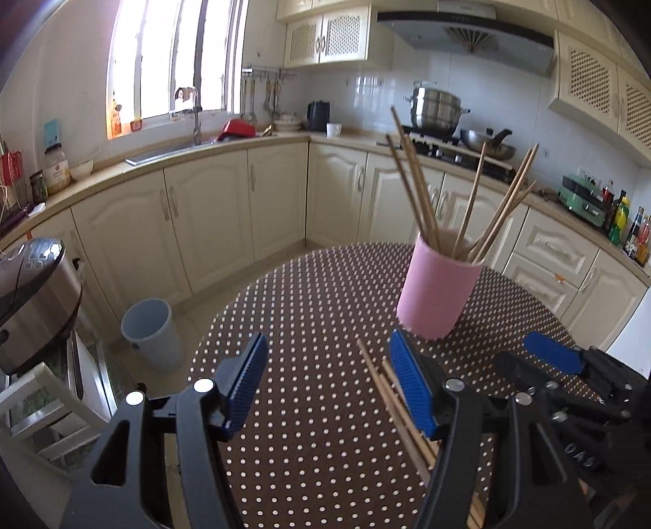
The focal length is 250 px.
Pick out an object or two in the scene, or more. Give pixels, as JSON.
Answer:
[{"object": "cooker", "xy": [35, 292]}]

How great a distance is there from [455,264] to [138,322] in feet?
3.633

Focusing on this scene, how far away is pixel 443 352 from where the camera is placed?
0.853ft

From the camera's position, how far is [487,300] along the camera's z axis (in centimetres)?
33.8

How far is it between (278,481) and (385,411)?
0.116 meters

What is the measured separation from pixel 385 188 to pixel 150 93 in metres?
1.442

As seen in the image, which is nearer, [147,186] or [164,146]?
[147,186]

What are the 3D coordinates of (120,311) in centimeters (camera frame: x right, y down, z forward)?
(-90.0, 16.6, 80.9)

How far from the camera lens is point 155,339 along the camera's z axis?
71.8cm

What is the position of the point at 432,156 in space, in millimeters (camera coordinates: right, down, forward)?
(471, -522, 964)

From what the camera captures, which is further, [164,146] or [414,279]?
[164,146]

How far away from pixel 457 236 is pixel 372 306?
0.453 ft

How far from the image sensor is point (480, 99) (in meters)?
0.948

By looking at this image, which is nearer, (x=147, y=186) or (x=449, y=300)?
(x=449, y=300)

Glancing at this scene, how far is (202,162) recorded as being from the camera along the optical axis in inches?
34.06

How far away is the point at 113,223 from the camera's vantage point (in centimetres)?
66.2

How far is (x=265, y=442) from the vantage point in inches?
6.78

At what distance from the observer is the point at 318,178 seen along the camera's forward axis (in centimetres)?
131.4
